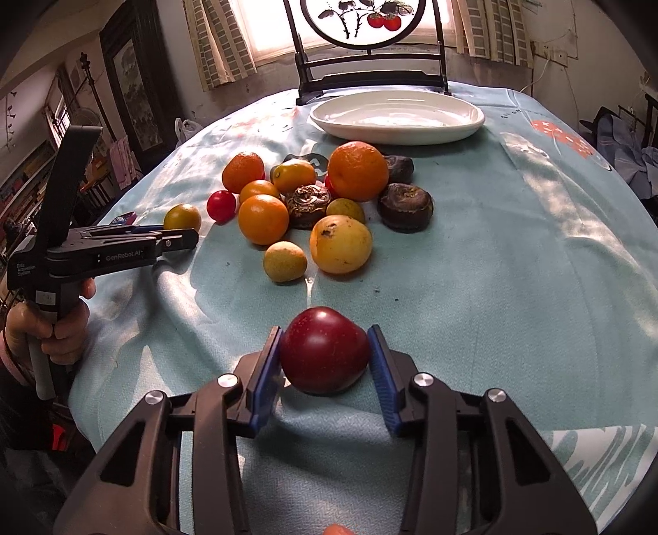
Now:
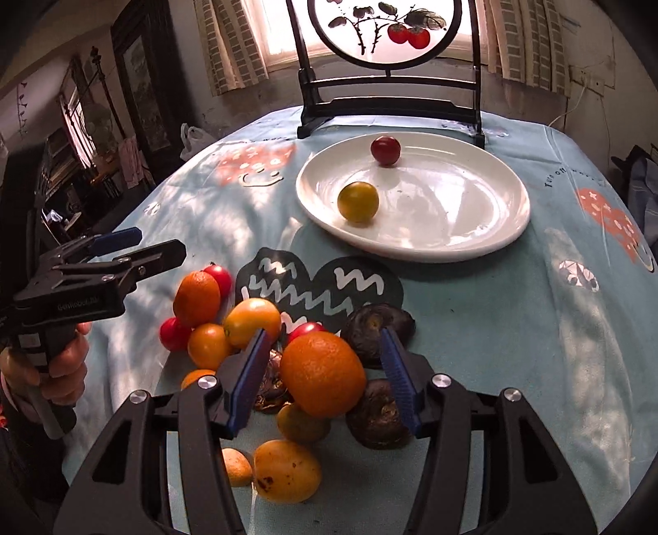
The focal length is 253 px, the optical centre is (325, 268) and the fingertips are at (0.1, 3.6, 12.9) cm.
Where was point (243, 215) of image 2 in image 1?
[265, 147]
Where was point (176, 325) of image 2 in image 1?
[224, 194]
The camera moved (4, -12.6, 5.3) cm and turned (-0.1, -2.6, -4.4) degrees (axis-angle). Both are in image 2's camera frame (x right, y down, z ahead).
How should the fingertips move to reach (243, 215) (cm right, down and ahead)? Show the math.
Match in image 1: (265, 147)
Lens distortion: too large to triangulate
Depth ≈ 29.5 cm
Right of the camera ≈ -10.1 cm
Down from the camera ≈ -6.5 cm
Offset = (right, down, depth) − fingertips = (-10.1, -6.5, 29.5) − (0.1, 3.6, 12.9) = (-10.2, -10.1, 16.6) cm
If I closed now, would that point be between the fingertips? no
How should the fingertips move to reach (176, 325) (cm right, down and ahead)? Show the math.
Match in image 1: (224, 194)
Lens distortion: too large to triangulate
Depth ≈ 17.5 cm
Right of the camera ≈ -12.1 cm
Down from the camera ≈ 4.6 cm
Offset = (right, down, depth) − fingertips = (-12.1, 4.6, 17.5) − (0.1, 3.6, 12.9) = (-12.2, 1.0, 4.6) cm
If I closed now, would that point be between the fingertips? no
